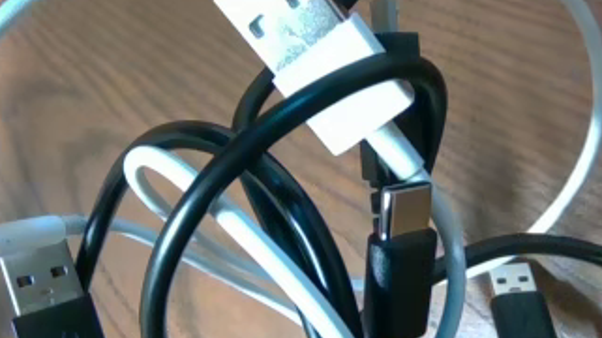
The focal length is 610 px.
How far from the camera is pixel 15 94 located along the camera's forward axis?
1.298 ft

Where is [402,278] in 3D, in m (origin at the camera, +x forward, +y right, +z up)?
(0.088, 0.015, -0.016)

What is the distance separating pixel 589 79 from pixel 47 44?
31.5cm

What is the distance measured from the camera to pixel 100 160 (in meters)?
0.322

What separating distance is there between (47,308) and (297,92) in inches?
2.63

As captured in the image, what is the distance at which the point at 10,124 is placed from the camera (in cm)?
39.4

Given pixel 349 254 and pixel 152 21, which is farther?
pixel 152 21

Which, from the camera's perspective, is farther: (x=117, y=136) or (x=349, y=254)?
(x=117, y=136)

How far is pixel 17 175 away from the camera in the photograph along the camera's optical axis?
0.379m

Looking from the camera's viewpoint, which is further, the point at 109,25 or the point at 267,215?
the point at 109,25

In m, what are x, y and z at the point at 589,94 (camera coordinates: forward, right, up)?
(0.165, 0.081, 0.021)

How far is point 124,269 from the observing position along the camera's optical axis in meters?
0.295

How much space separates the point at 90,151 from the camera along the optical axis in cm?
33.0

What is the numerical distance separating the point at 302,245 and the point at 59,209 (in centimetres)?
28.7

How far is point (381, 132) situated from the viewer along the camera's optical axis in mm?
84

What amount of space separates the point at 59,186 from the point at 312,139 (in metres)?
0.181

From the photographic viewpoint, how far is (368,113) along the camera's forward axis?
0.082 metres

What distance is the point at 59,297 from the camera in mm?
115

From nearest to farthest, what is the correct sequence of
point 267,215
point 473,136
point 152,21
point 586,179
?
point 267,215
point 586,179
point 473,136
point 152,21

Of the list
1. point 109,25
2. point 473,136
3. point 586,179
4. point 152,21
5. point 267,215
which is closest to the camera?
point 267,215

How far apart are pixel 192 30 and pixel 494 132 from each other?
15.9 centimetres

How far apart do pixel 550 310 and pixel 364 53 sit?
0.373 feet

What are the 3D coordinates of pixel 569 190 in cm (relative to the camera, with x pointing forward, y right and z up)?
(16.0, 7.3, -0.6)
